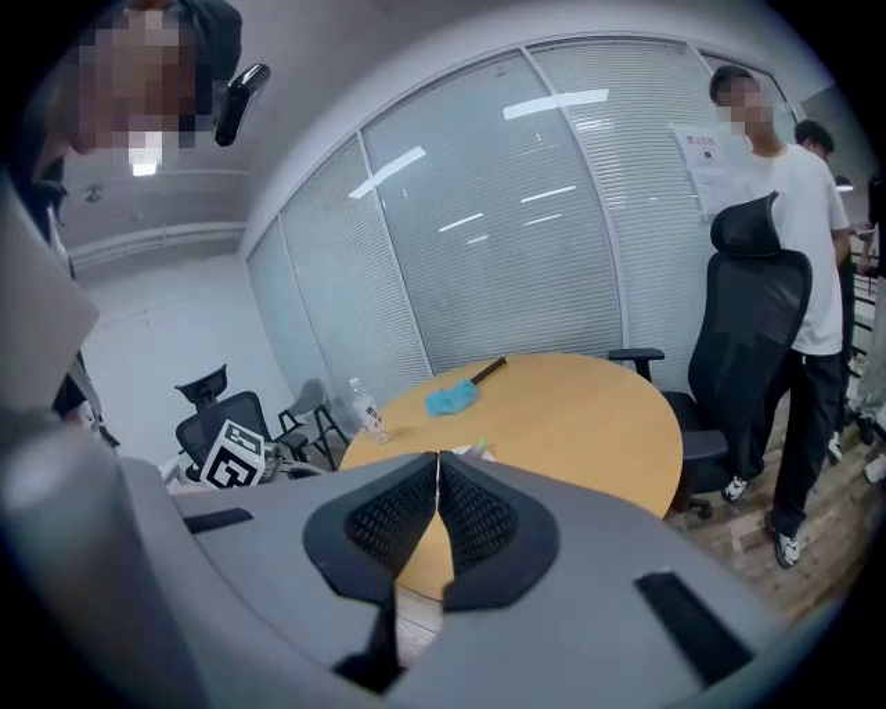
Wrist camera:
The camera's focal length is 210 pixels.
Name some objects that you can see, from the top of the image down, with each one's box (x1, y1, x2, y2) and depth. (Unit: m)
- clear plastic bottle: [349, 378, 389, 445], 0.591 m
- gray chair: [277, 378, 350, 471], 1.658 m
- blue cloth: [426, 381, 479, 417], 0.727 m

